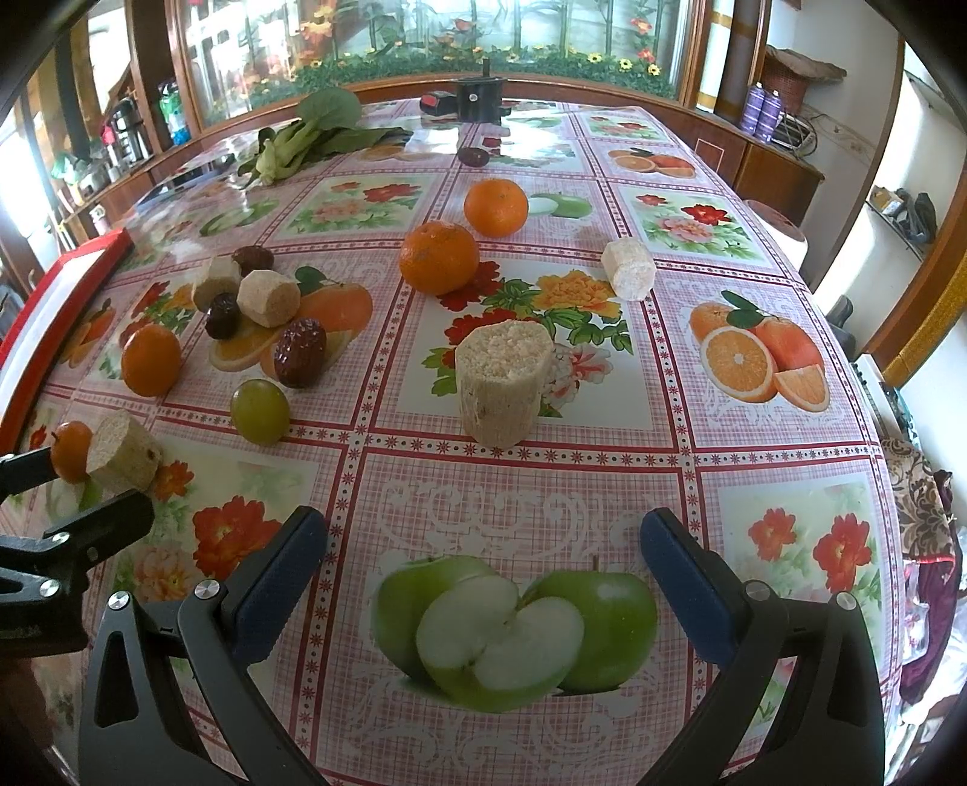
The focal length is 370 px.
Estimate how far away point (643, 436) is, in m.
0.128
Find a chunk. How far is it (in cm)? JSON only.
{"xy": [501, 361], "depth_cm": 10.3}
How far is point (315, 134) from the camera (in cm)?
29.7
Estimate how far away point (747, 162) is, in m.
0.794
